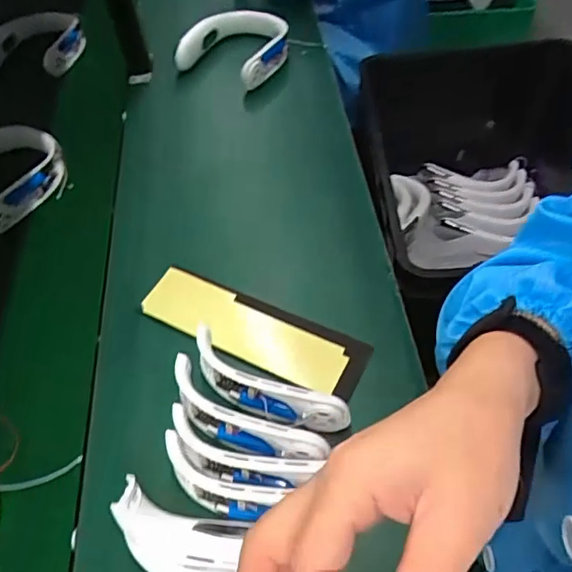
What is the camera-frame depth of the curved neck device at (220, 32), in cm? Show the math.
Edges: (175, 51), (288, 51)
Real span across the view ≈ 22.5 cm
Span in the image = 288 - 175 = 113 px
Focal length ≈ 520 px
Distance = focal length × real span / span in the image = 520 × 22.5 / 113 = 103.5 cm
